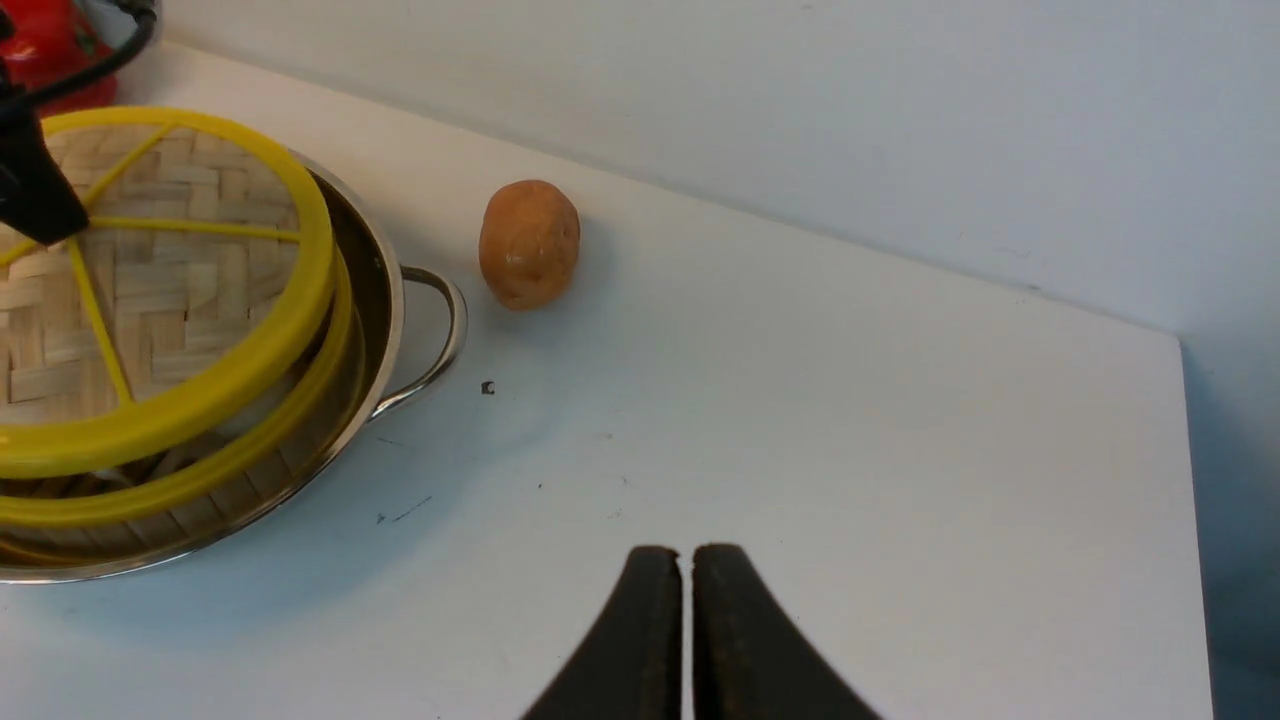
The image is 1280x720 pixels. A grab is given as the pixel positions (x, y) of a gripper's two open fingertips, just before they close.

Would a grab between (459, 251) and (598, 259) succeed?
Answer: Yes

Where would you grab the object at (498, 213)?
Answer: [[466, 241], [594, 256]]

